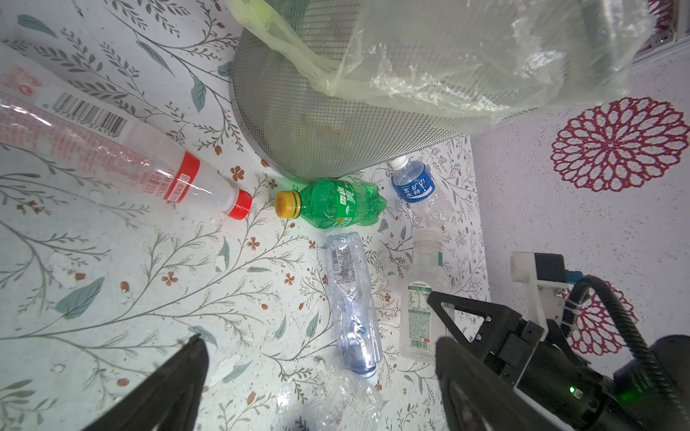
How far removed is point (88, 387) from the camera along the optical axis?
0.603ft

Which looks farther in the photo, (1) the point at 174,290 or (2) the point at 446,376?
(1) the point at 174,290

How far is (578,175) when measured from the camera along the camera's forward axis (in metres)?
0.588

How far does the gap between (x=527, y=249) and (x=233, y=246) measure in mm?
752

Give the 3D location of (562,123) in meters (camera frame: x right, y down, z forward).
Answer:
(0.606, -0.218, 0.620)

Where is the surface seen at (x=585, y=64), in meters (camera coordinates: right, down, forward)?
(0.119, -0.064, 0.111)

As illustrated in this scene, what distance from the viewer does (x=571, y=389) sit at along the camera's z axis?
0.217 m

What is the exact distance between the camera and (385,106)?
0.504 ft

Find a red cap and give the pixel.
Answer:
[240,205]

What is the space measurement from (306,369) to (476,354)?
0.189 meters

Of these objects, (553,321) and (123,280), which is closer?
(123,280)

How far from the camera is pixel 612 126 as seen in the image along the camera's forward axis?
0.553m

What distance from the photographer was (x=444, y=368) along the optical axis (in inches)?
3.65

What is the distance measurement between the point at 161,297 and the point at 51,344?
0.229 feet

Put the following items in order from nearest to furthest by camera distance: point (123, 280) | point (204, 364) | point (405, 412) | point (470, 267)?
point (204, 364) < point (123, 280) < point (405, 412) < point (470, 267)

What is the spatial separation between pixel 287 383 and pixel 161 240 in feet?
0.652

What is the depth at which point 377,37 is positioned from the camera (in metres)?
0.127

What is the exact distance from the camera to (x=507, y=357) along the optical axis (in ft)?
0.759
